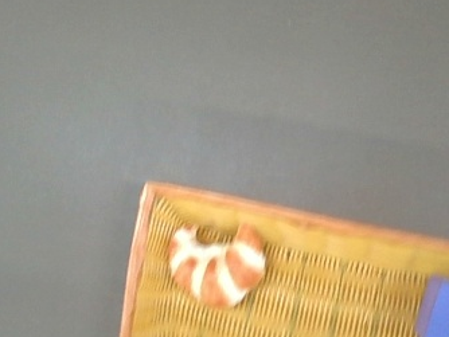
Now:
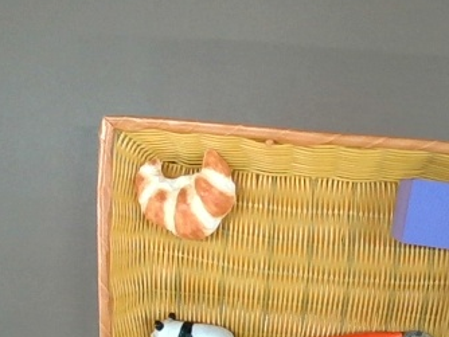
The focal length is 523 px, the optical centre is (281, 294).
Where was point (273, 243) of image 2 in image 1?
[296, 319]
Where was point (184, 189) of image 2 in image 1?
[215, 260]
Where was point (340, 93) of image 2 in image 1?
[381, 181]
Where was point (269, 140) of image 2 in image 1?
[304, 222]
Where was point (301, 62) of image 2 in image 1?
[346, 147]
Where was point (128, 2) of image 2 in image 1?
[186, 71]
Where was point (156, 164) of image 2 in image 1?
[192, 230]
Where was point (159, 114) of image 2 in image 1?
[201, 180]
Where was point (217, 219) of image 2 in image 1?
[242, 291]
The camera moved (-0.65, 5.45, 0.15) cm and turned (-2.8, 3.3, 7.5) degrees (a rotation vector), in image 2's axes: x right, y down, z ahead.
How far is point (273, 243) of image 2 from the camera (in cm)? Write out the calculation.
Match in image 1: (296, 319)
Lens distortion: small
With the camera's turn undone = (296, 319) rotated by (2.8, -3.3, -7.5) degrees = (267, 293)
Parallax in y = 293 - 243 = 50 px
Pixels from centre = 293 - 294 = -1 px
Depth = (focal length · move down - pixels from centre · move ahead) / parallax = (523 · 5.45 - (-1) · 0.15) / 50 = (2850.35 - (-0.15)) / 50 = 2850.5 / 50 = 57.0 cm
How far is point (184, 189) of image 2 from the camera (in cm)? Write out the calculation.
Match in image 1: (215, 260)
Lens distortion: small
With the camera's turn undone = (215, 260) rotated by (2.8, -3.3, -7.5) degrees = (178, 245)
Parallax in y = 245 - 189 = 56 px
Pixels from centre = 245 - 294 = -49 px
Depth = (focal length · move down - pixels from centre · move ahead) / parallax = (523 · 5.45 - (-49) · 0.15) / 56 = (2850.35 - (-7.35)) / 56 = 2857.7 / 56 = 51.0 cm
